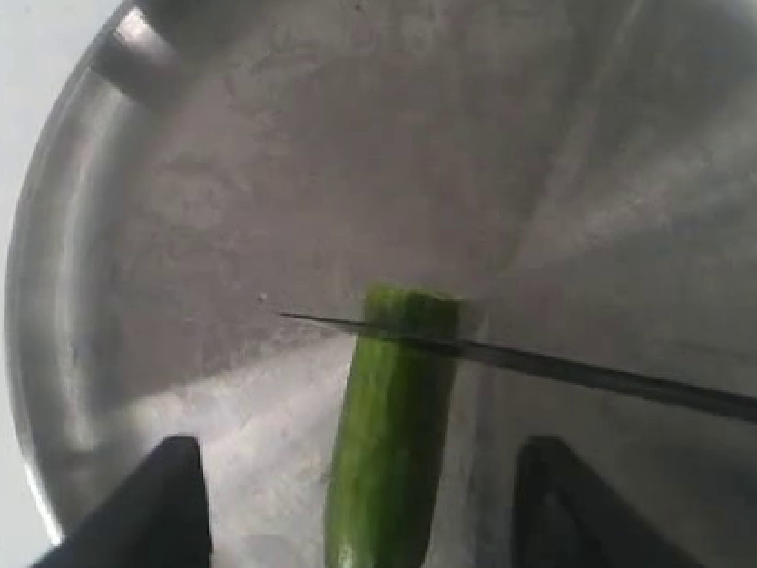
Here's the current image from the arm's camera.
**Can you tell me whether the steel plate at 314,102 or the thin dark blade at 589,376 is closer to the gripper's fingertips?**
the thin dark blade

**In this wrist-camera shot, is the thin dark blade at 589,376 to the right or the left of the vegetable at 389,447?**
right

**In the camera image, is the steel plate at 314,102 up or down from the vegetable at 389,447?**
up

**Will moving the gripper forward by 2 inches overshoot the vegetable at 389,447 at the fingertips? Yes or no?**
no

